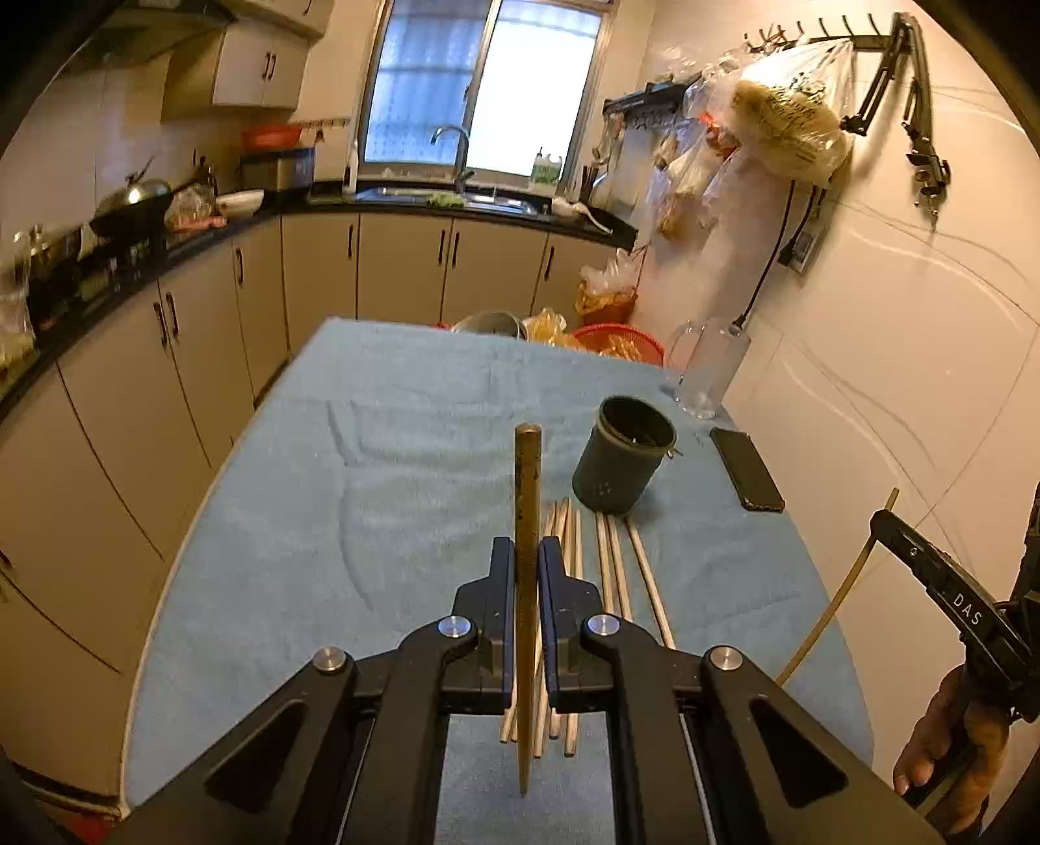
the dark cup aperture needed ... 7 centimeters
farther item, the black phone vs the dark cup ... The black phone
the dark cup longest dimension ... 12 centimeters
